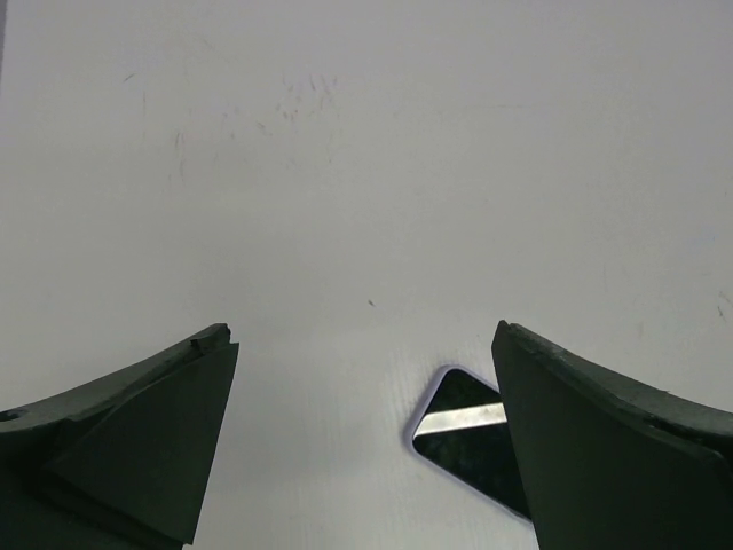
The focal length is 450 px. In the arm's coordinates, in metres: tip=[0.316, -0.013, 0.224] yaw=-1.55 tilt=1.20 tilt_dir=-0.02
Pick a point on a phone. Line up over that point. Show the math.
Phone: pixel (459, 429)
Where the gripper would land: (345, 386)
Error right in the picture ≈ 0.085 m
Error up in the picture ≈ -0.031 m
Picture right, in the arm's axes = (cos(yaw), sin(yaw)) = (cos(-1.55), sin(-1.55)) = (0.021, -1.000)
Picture up, in the arm's axes = (-sin(yaw), cos(yaw)) = (1.000, 0.021)
Move = error right * picture right + error up * picture up = 0.085 * (0.021, -1.000) + (-0.031) * (1.000, 0.021) = (-0.029, -0.086) m
Goal = tip + move = (0.316, -0.013) + (-0.029, -0.086) = (0.287, -0.099) m
Length of the move = sqrt((-0.029)^2 + (-0.086)^2) = 0.091 m
Lined up before moving (within 0.02 m)? 0.091 >= 0.02, so no
